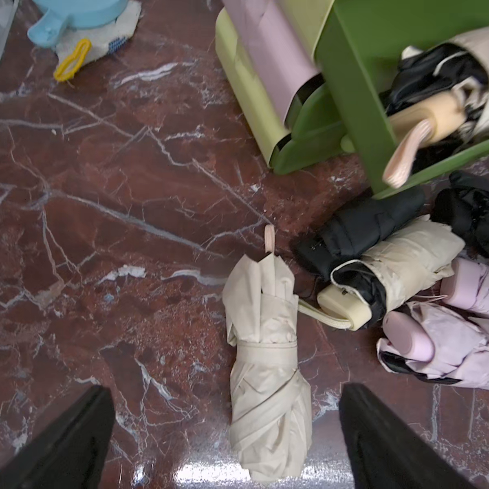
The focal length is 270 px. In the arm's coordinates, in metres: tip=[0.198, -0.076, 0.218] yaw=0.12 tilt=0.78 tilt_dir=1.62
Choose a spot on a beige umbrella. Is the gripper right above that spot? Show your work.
Beige umbrella: pixel (269, 388)
Going straight down, the gripper lands at: (211, 356)
Offset right in the image ≈ 0.051 m
Offset up in the image ≈ -0.021 m
Image right, in the arm's axes = (cos(yaw), sin(yaw)) = (cos(0.12), sin(0.12)) = (0.993, 0.120)
Image up, in the arm's axes = (-sin(yaw), cos(yaw)) = (-0.120, 0.993)
Move = offset right × image right + offset up × image up = 0.051 × (0.993, 0.120) + (-0.021) × (-0.120, 0.993) = (0.053, -0.015) m
New position = tip + move = (0.198, -0.076) + (0.053, -0.015) = (0.251, -0.091) m
Distance to move = √(0.053² + (-0.015)²) = 0.055 m
Lined up (within 0.02 m)? 0.055 ≥ 0.02, so no
